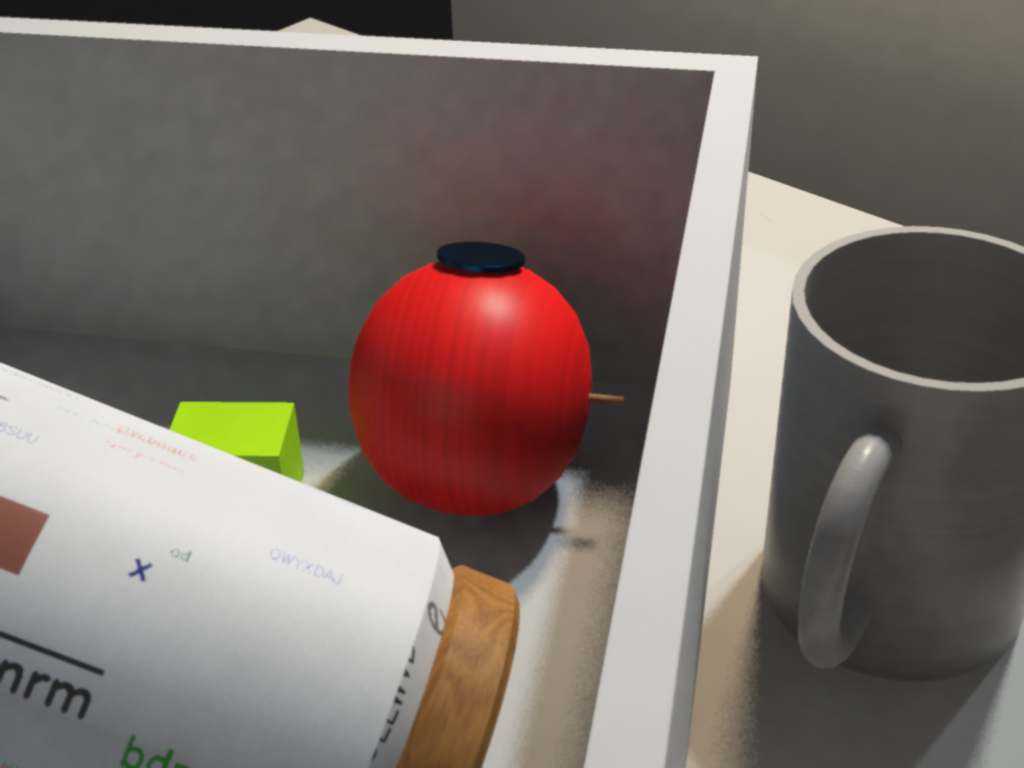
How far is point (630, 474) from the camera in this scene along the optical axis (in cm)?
44.1

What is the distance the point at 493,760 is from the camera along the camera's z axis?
352 millimetres

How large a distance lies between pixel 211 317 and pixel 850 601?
0.252 meters

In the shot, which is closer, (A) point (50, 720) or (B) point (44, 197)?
(A) point (50, 720)

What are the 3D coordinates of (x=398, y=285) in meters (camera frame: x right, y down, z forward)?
(-0.033, -0.029, 0.403)

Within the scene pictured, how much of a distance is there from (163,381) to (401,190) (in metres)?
0.113

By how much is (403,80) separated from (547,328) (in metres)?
0.096

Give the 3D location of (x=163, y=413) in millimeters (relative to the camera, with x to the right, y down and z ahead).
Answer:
(-119, 10, 473)

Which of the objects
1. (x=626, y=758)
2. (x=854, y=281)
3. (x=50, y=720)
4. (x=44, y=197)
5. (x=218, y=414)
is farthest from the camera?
(x=44, y=197)

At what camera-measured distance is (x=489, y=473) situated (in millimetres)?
387

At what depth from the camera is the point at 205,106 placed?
446mm

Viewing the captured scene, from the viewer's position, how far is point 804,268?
1.177 feet

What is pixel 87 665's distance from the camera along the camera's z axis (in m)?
0.240

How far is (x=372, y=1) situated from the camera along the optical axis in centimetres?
272.7

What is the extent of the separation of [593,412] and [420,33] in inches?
87.98

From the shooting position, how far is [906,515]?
1.116 feet

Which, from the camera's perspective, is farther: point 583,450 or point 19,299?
point 19,299
